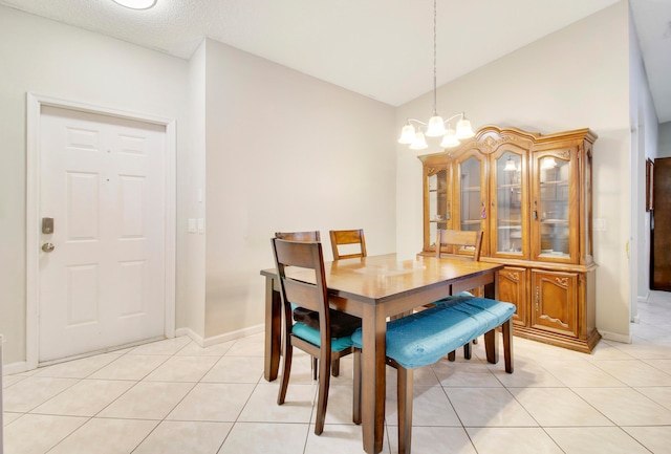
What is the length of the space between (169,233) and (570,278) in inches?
138

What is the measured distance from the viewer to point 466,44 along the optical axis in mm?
3074

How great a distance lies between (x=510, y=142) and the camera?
2.99m

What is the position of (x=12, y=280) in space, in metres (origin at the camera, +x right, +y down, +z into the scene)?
(-2.31, 0.38, 2.27)

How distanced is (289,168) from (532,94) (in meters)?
2.52

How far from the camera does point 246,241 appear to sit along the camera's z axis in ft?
9.69

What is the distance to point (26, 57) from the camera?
7.54 feet

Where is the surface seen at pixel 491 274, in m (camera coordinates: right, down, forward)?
(1.13, 0.34, 2.31)

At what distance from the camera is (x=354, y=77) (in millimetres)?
3535

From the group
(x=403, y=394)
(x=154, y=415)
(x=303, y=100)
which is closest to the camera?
(x=403, y=394)

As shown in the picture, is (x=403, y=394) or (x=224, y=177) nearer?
(x=403, y=394)

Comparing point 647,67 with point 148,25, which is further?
point 647,67

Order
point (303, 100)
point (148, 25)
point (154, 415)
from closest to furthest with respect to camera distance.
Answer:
point (154, 415) → point (148, 25) → point (303, 100)

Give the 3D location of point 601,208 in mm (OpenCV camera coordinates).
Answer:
(2355, -167, 2816)

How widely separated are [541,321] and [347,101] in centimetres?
304

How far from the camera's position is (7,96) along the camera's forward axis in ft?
7.32

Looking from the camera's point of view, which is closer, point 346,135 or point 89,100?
point 89,100

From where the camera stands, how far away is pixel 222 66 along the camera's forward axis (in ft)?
9.20

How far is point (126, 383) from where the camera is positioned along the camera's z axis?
212 centimetres

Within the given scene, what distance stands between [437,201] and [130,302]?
3224 millimetres

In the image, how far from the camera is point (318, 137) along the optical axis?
3508 millimetres

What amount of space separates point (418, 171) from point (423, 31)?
170cm

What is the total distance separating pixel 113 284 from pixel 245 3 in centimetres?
249
